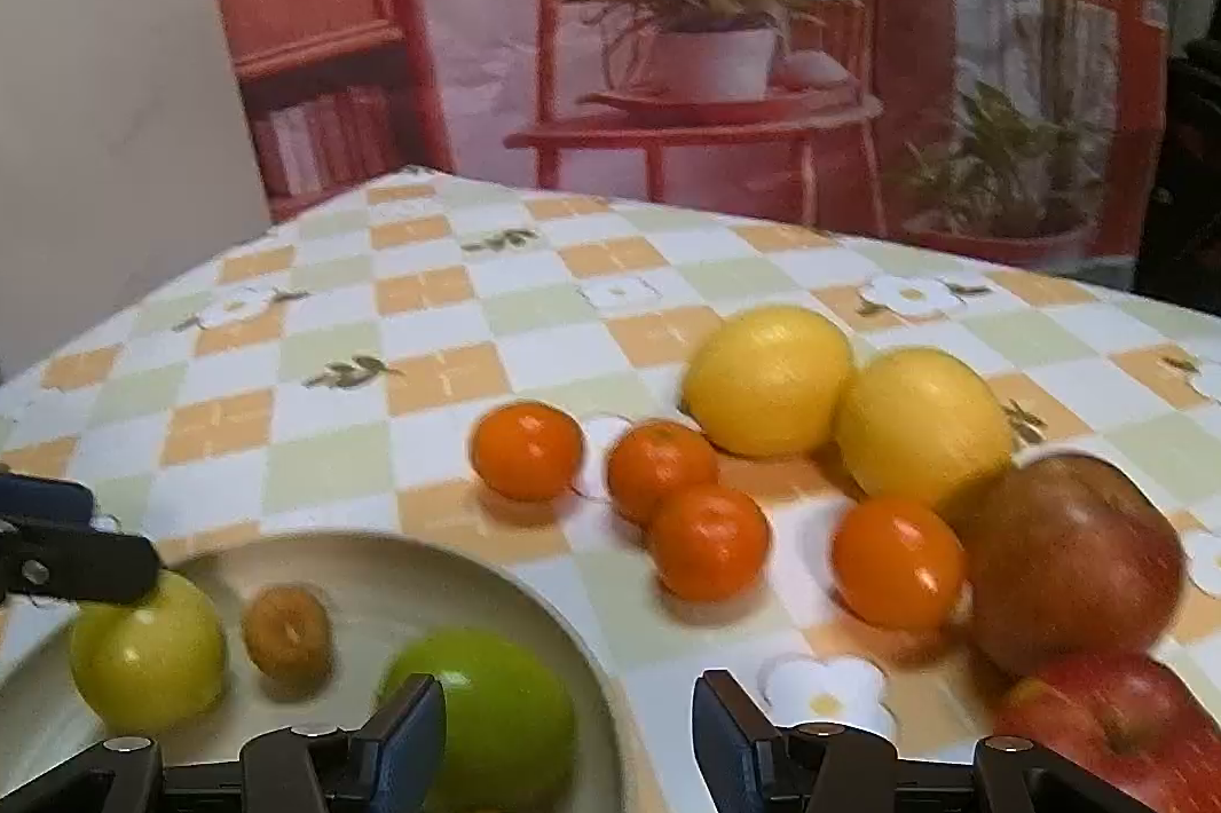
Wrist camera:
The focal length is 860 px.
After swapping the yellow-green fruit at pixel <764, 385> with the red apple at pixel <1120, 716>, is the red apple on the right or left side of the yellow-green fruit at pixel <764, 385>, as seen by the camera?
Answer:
Left.
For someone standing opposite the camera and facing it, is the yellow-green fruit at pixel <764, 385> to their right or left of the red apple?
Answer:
Right.
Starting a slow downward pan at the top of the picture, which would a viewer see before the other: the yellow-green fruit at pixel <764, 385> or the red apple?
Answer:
The yellow-green fruit.
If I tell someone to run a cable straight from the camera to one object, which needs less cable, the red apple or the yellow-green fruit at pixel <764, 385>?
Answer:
The red apple.
